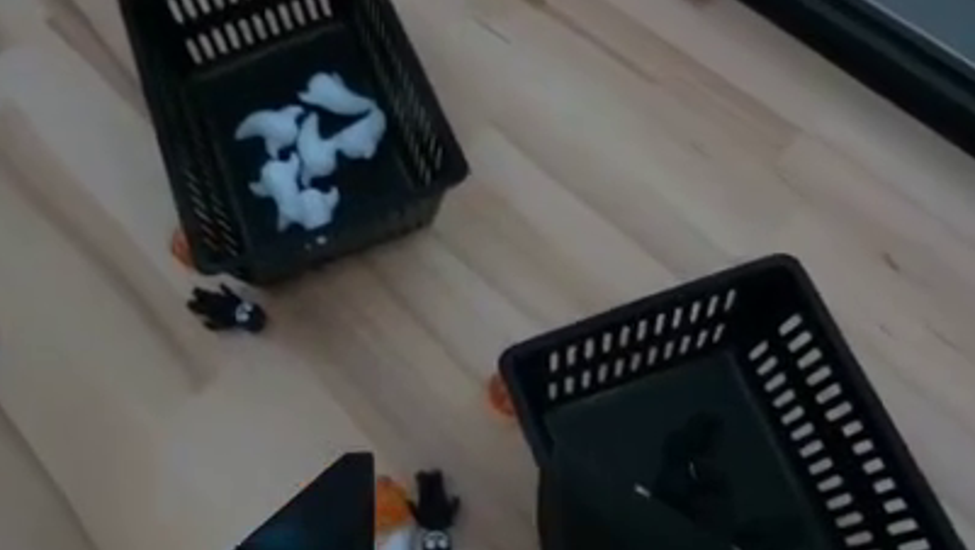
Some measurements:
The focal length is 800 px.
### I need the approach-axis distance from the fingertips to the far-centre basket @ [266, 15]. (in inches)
Roughly 12.9 inches ahead of the tips.

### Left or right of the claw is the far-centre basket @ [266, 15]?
It's left for the far-centre basket @ [266, 15].

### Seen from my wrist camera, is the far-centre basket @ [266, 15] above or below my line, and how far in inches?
2.7 inches up in the wrist view.

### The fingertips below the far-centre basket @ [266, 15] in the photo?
Yes.

